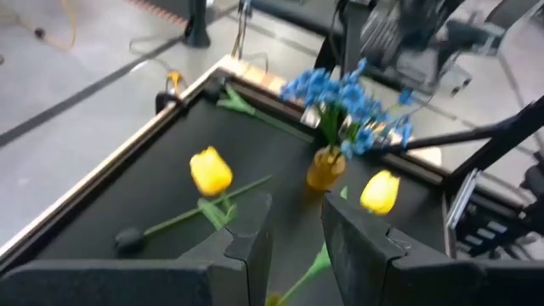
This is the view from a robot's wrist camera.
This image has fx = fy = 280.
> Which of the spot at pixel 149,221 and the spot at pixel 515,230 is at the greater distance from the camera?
The spot at pixel 515,230
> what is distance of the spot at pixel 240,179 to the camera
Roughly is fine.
~62 cm
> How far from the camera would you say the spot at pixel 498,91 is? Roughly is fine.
~343 cm
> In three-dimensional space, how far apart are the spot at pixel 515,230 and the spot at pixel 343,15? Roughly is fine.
~74 cm
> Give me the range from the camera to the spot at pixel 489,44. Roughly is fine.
~288 cm
